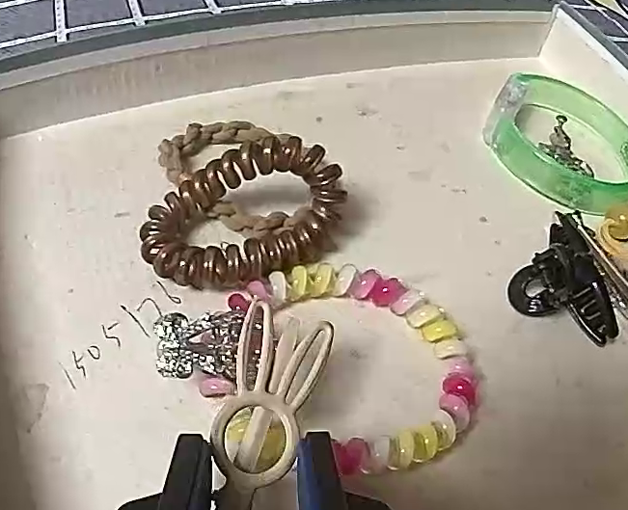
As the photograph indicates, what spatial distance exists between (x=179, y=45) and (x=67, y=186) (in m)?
0.068

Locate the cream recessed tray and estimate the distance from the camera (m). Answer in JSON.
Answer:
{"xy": [19, 237], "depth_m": 0.172}

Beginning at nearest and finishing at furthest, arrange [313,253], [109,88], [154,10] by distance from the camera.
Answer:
1. [313,253]
2. [109,88]
3. [154,10]

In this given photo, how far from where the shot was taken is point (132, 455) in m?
0.135

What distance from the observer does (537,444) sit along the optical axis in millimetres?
152

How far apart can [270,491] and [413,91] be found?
17.9 cm

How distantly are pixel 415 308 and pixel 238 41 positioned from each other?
12.4cm

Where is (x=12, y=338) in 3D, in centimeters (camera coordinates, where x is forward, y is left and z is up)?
(14.9, 8.4, -2.3)

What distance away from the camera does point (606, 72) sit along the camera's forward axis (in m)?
0.257

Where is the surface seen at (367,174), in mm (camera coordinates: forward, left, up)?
(208, -19, 28)

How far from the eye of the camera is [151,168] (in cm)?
19.8

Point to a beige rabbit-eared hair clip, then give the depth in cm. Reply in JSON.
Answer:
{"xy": [272, 397], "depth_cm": 13.2}

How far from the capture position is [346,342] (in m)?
0.163

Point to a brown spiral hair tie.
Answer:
(251, 218)

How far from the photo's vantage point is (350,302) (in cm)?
17.2

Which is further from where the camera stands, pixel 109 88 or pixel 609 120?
pixel 609 120

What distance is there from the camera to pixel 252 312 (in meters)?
0.148

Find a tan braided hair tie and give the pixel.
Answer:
[217,150]

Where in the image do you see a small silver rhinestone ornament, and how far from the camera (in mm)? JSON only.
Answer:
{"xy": [188, 343], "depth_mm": 141}

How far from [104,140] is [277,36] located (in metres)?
0.079

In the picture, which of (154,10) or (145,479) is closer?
(145,479)

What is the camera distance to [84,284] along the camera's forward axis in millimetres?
164
